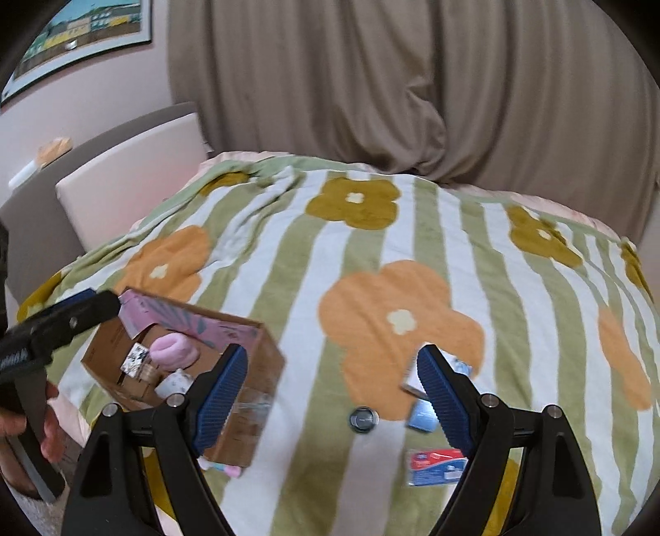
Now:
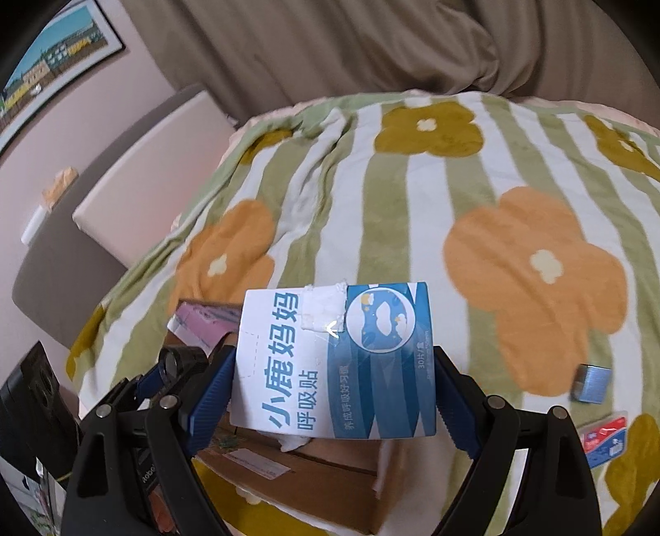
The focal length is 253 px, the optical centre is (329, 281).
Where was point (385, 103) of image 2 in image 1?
[331, 171]
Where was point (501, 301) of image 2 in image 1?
[353, 340]
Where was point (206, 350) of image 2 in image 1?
[133, 332]
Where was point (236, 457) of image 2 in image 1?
[138, 404]
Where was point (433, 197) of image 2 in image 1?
[330, 257]
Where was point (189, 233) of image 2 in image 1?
[144, 238]
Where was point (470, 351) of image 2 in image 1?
[318, 370]
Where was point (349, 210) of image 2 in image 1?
[266, 254]
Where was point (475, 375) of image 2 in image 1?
[318, 388]
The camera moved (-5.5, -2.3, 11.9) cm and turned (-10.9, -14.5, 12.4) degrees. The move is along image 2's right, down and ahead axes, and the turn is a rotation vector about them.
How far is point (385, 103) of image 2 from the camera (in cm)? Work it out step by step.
In image 1: (331, 171)
Lens distortion: too large to triangulate
Depth ≈ 56.5 cm
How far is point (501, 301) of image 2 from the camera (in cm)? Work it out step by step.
In image 1: (353, 340)
Lens distortion: too large to triangulate
Depth ≈ 23.4 cm
